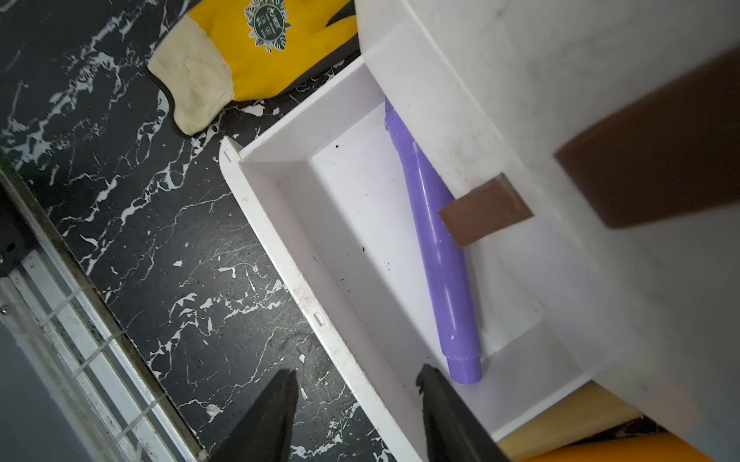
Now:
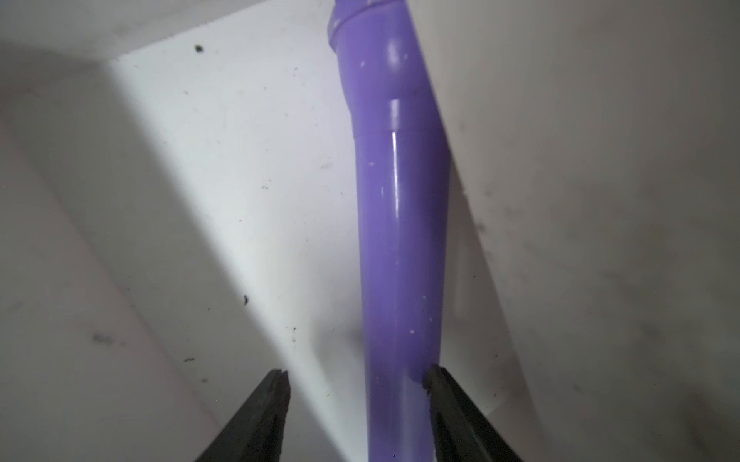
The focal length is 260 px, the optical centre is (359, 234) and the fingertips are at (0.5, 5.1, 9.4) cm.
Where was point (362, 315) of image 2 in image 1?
[418, 244]
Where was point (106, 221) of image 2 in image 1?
[310, 221]
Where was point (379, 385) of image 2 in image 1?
[432, 276]
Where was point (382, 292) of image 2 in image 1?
[426, 231]
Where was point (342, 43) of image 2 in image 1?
[390, 128]
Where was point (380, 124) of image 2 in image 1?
[406, 154]
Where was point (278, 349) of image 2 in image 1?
[382, 275]
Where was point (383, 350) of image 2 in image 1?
[430, 257]
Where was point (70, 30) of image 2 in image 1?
[301, 153]
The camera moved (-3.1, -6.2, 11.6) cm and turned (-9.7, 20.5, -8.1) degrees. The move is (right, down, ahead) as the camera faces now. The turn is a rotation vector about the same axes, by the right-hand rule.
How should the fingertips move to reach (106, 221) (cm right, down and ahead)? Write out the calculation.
Match in image 1: (310, 221)
Lens distortion: small
Corrected for the turn = (310, 221) rotated by (9.7, -20.5, 8.1) degrees = (205, 155)
Parallax in x = 205 − 106 = 99 px
Pixels from centre = 205 − 359 = -154 px
Depth = (focal length × move right − pixels from centre × move ahead) / parallax = (260 × (-3.1) − (-154) × 11.6) / 99 = (-806 − (-1786.4)) / 99 = 980.4 / 99 = 9.9 cm
Right of the camera = (x − centre x) × depth / focal length = (106 − 359) × 9.9 / 260 = -9.6 cm
Down from the camera = (y − centre y) × depth / focal length = (221 − 234) × 9.9 / 260 = -0.5 cm
From the fingertips = (right, down, depth) − fingertips = (-9.6, -0.5, 9.9) − (0.5, 5.1, 9.4) = (-10.1, -5.6, 0.5) cm
Would the fingertips close on that exact spot? no
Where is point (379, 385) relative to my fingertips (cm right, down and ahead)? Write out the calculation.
Match in image 1: (432, 276)
Lens distortion: small
Corrected for the turn = (432, 276) rotated by (9.7, -20.5, 8.1) degrees = (334, 234)
Parallax in y = 234 − 385 = -151 px
Pixels from centre = 234 − 234 = 0 px
Depth = (focal length × move down − pixels from centre × move ahead) / parallax = (260 × (-6.2) − 0 × 11.6) / (-151) = (-1612 − 0) / (-151) = -1612 / (-151) = 10.7 cm
Right of the camera ≈ 0.9 cm
Down from the camera ≈ 5.8 cm
From the fingertips = (right, down, depth) − fingertips = (0.9, 5.8, 10.7) − (0.5, 5.1, 9.4) = (0.4, 0.7, 1.3) cm
Would the fingertips close on that exact spot? maybe
